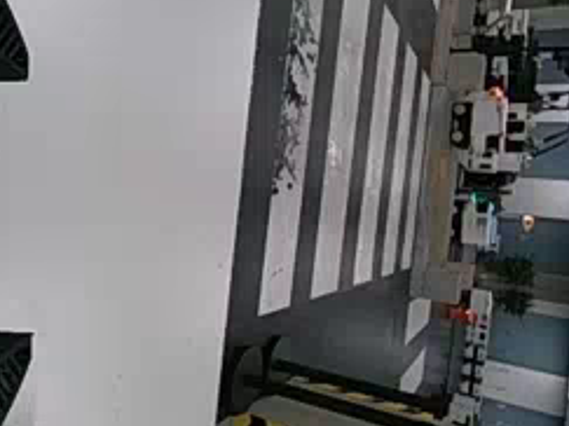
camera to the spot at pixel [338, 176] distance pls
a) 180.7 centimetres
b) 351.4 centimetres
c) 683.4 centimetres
b) 351.4 centimetres
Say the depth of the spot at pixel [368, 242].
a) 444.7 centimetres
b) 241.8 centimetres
a) 444.7 centimetres
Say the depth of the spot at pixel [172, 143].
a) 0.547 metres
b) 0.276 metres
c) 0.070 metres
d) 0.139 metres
a) 0.547 metres
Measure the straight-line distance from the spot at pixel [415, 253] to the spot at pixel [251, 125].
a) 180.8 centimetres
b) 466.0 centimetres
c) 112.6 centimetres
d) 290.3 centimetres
b) 466.0 centimetres
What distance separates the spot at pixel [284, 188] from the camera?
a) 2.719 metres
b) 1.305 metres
a) 2.719 metres
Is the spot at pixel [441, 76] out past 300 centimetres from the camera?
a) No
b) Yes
b) Yes
